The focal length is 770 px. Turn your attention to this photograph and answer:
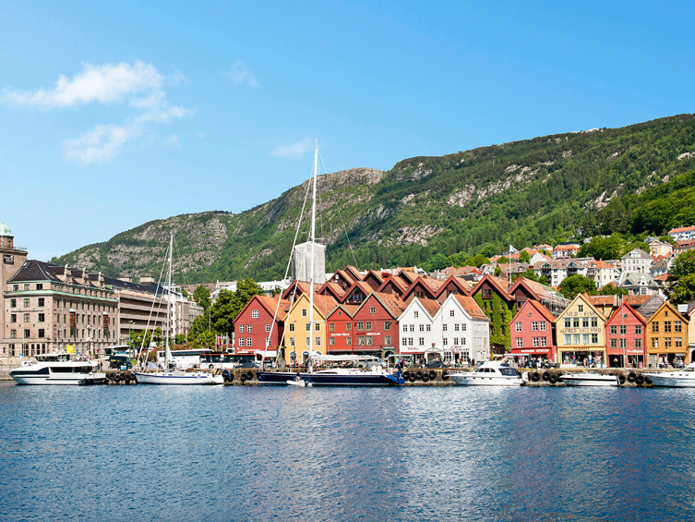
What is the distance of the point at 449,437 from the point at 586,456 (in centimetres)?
1027

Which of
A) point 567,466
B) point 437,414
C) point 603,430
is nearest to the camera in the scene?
point 567,466

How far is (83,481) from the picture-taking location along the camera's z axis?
4125cm

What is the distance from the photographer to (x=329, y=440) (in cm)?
5215

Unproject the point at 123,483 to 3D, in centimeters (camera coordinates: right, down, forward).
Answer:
(-1187, 1178, 4061)

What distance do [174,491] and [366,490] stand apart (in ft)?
31.7

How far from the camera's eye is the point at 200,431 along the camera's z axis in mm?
57737

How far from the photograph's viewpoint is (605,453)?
46883 mm

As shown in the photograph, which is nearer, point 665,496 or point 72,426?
point 665,496

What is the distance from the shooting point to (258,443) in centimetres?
5165

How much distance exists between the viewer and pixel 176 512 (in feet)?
114

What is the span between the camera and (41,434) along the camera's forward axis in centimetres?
5797

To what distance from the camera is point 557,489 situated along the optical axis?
1500 inches

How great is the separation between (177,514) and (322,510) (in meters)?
6.49

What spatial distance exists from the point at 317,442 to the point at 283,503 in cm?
1590

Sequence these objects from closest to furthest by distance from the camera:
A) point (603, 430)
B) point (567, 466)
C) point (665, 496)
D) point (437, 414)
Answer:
point (665, 496) → point (567, 466) → point (603, 430) → point (437, 414)

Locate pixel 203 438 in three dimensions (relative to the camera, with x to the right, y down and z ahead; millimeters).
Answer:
(-10269, 12654, 54773)

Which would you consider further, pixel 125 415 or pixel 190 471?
pixel 125 415

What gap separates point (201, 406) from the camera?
249ft

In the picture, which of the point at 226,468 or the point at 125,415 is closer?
the point at 226,468

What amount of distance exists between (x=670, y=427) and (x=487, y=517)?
28632mm

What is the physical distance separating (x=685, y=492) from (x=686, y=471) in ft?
16.5

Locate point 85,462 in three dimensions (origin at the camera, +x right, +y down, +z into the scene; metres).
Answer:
(-15.95, 12.25, 46.67)
